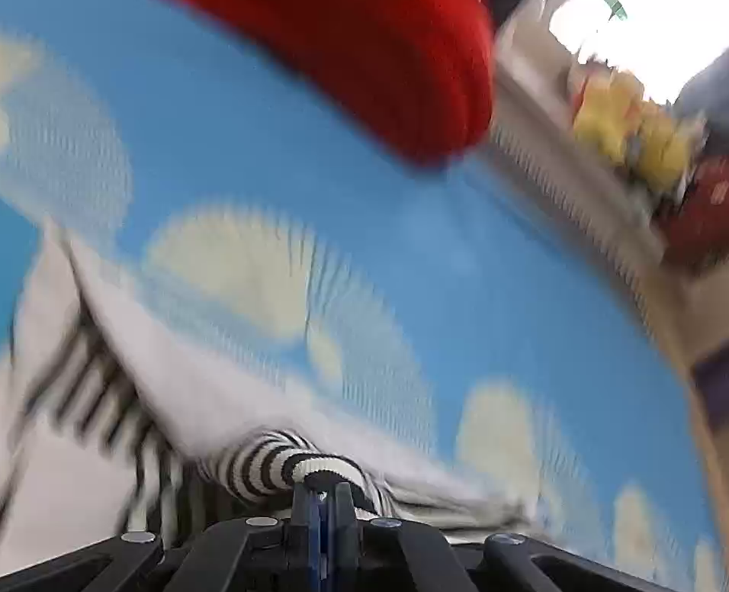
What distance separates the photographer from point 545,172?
46.76 inches

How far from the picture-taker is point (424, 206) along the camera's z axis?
670mm

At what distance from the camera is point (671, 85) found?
1510mm

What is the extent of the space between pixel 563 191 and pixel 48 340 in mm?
1169

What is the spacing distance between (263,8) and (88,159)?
345 millimetres

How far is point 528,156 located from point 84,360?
1.085 metres

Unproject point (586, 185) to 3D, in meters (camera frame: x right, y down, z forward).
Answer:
(0.499, -0.256, 1.197)

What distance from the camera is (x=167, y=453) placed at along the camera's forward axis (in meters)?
0.249

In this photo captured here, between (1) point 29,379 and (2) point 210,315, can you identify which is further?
(2) point 210,315

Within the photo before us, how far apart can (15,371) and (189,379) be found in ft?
0.291

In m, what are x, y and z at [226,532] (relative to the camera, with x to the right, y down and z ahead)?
(-0.024, 0.041, 0.090)

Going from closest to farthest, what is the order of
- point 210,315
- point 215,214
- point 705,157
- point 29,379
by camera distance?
1. point 29,379
2. point 210,315
3. point 215,214
4. point 705,157

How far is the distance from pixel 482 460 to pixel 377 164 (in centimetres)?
35.6

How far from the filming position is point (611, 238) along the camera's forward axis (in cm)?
126.9

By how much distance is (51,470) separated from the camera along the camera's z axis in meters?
0.206

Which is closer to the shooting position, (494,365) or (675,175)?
(494,365)

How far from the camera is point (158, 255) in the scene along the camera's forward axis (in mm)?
354

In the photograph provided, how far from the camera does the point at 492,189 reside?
882 millimetres

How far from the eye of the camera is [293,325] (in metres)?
0.404

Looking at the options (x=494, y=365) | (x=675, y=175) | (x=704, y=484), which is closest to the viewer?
(x=494, y=365)

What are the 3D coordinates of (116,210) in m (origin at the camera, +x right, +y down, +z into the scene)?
(-0.163, -0.059, 0.349)

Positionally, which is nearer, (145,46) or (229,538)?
(229,538)

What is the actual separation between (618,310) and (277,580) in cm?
106.8
